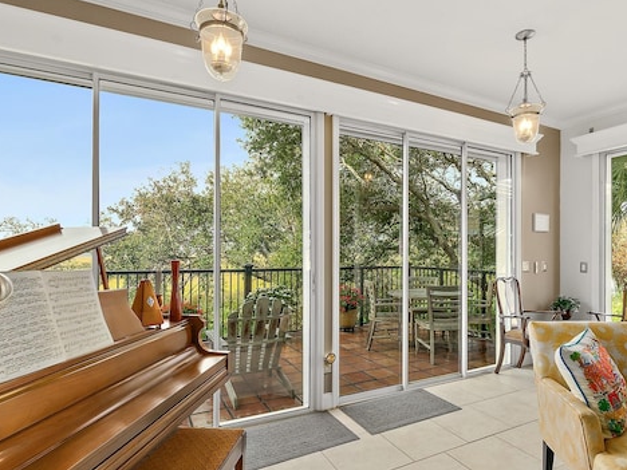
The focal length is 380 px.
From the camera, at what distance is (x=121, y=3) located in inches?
101

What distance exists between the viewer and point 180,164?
109 inches

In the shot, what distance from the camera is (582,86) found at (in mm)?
3426

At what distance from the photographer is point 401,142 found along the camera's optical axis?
11.6ft

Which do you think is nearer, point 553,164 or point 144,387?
point 144,387

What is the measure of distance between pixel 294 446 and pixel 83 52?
2695 mm

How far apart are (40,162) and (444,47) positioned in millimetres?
2835

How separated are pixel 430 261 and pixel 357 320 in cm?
97

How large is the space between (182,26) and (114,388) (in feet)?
7.89

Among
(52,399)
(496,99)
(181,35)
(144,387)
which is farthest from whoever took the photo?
(496,99)

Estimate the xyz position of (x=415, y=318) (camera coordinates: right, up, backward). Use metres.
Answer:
(1.00, -0.80, -3.56)

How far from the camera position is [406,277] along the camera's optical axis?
3.48 metres

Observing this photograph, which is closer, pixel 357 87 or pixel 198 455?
pixel 198 455

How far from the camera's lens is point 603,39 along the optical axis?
8.69ft

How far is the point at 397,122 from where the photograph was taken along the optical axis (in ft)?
11.0

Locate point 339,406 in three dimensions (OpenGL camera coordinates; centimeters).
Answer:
(23, -142, -307)

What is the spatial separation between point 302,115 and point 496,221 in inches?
96.4

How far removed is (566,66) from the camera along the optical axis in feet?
10.1

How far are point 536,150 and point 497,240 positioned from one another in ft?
3.73

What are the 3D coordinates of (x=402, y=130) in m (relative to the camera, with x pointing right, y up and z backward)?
(0.84, 0.96, -3.50)

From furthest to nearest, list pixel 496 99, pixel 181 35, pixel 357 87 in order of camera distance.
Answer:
pixel 496 99
pixel 357 87
pixel 181 35

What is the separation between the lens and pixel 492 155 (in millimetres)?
4046

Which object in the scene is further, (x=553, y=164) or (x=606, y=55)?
(x=553, y=164)
